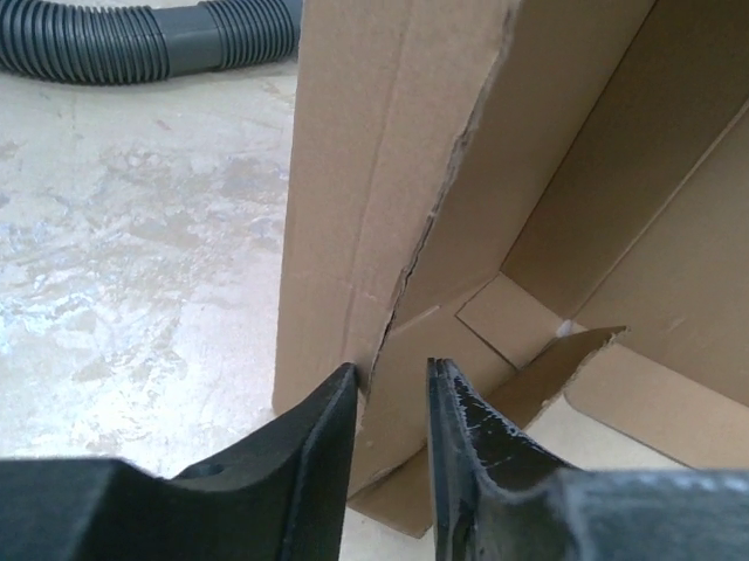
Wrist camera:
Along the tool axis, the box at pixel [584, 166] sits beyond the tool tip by 153 mm.
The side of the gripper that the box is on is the right.
